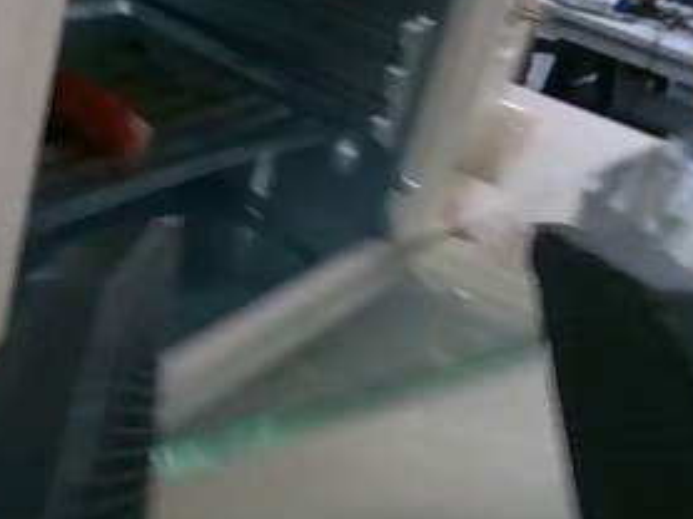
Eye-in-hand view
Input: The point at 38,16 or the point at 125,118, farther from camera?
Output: the point at 125,118
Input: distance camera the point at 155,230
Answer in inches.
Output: 4 inches
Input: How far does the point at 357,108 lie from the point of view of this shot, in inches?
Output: 16 inches
